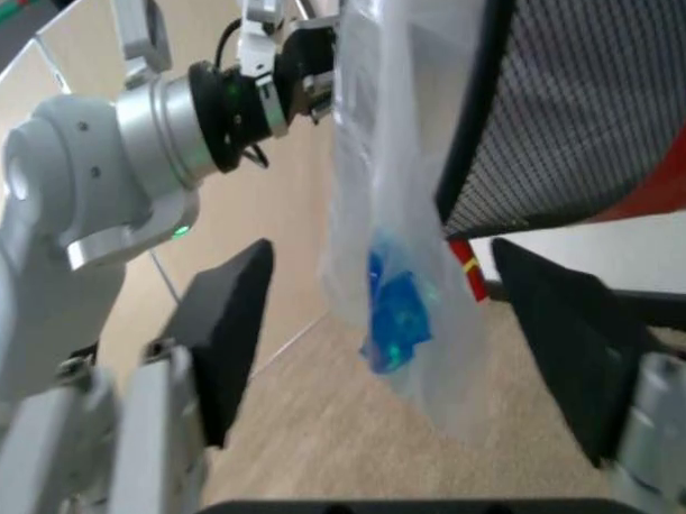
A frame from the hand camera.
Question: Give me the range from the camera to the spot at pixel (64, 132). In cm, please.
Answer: 25.9 centimeters

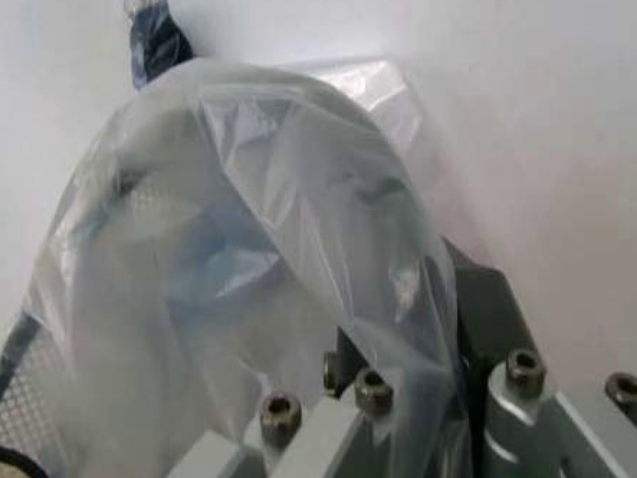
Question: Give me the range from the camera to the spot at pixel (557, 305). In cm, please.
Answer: 33.8 centimeters

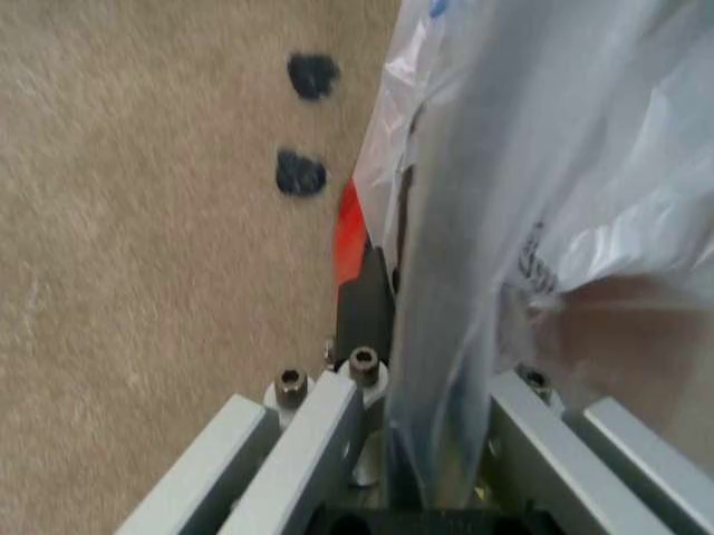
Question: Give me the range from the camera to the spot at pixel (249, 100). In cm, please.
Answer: 43.4 centimeters

